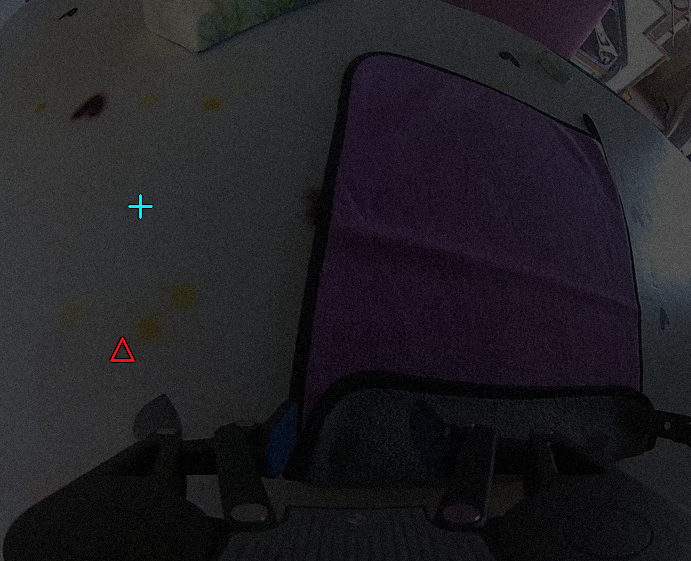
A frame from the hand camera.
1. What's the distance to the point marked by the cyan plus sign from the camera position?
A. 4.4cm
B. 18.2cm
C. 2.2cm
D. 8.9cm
B
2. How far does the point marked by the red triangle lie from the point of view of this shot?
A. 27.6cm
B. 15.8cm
B
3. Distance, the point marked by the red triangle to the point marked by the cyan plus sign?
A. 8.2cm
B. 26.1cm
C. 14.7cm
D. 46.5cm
A
